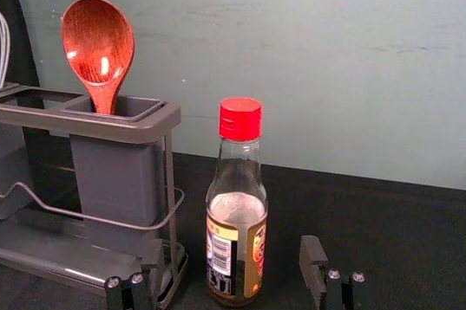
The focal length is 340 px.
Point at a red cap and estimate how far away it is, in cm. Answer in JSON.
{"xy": [240, 113], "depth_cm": 22.2}
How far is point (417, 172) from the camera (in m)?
0.76
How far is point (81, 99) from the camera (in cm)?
27.0
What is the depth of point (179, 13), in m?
0.78
